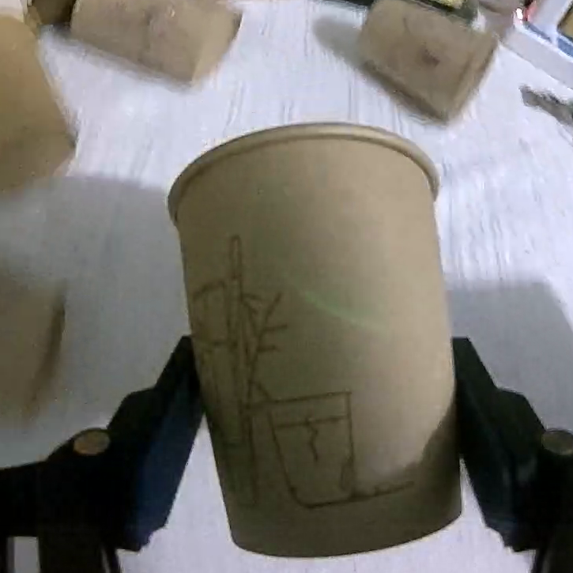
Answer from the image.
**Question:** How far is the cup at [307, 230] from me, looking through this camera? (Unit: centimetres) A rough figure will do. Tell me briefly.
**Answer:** From the lens, the cup at [307, 230] is about 9cm away.

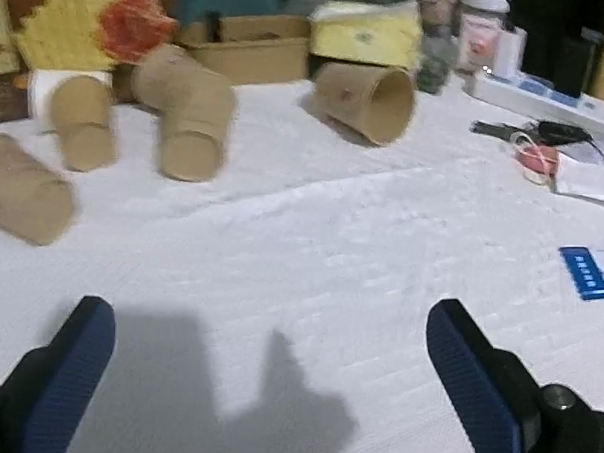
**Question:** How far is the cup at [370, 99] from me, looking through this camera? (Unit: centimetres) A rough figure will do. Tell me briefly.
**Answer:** From the lens, the cup at [370, 99] is about 43cm away.

